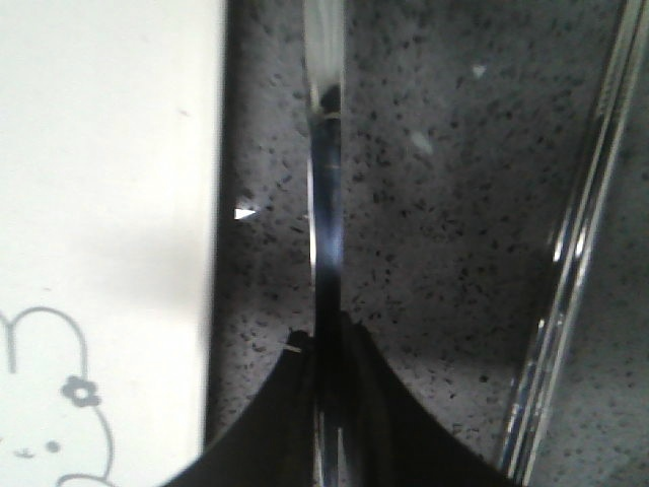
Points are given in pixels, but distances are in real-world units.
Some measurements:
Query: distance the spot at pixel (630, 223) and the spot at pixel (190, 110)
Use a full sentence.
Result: The distance of the spot at pixel (630, 223) from the spot at pixel (190, 110) is about 0.124 meters.
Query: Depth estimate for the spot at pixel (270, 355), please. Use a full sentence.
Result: The range from the camera to the spot at pixel (270, 355) is 0.152 meters.
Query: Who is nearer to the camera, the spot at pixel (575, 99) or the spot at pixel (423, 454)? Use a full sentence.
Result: Measured from the camera, the closer of the spot at pixel (575, 99) and the spot at pixel (423, 454) is the spot at pixel (423, 454).
